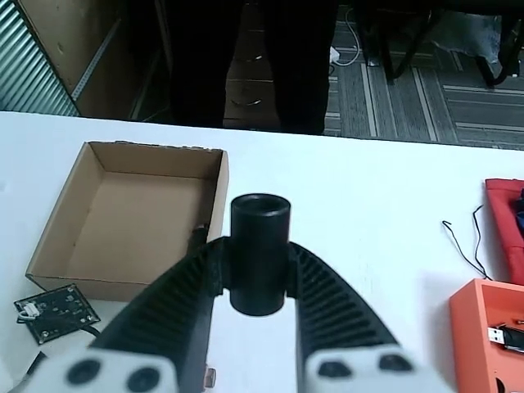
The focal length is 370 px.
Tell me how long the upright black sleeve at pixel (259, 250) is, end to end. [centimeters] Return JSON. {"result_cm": 5}
